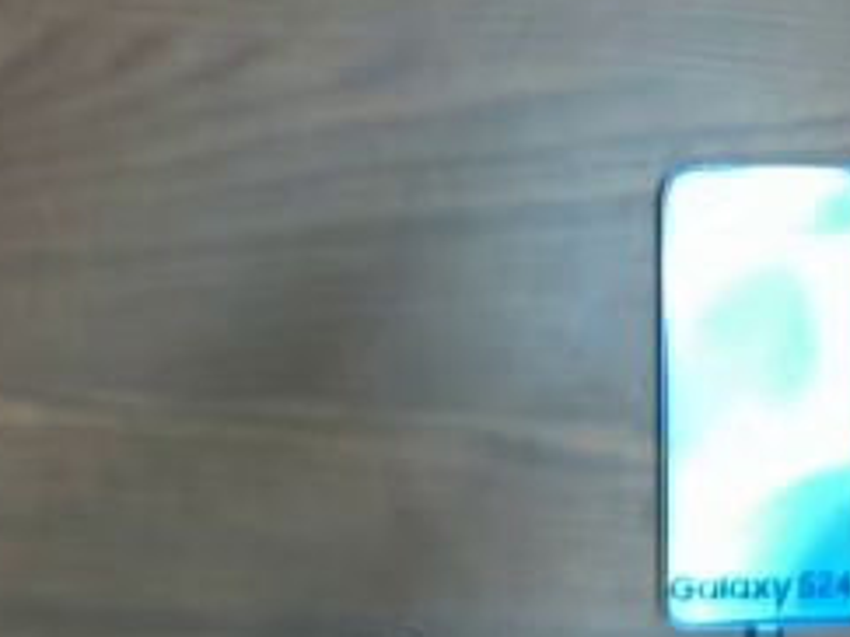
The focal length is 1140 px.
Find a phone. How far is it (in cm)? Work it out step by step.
Pixel: (767, 229)
Opposite edges: (769, 166), (769, 624)
Size in pixels = 624 − 166 = 458 px
True size ≈ 15.9 cm
Depth = focal length × true size / size in pixels = 1140 × 15.9 / 458 = 39.6 cm
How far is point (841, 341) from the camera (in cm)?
39.4
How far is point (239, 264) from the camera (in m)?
0.383
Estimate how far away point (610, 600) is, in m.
0.401
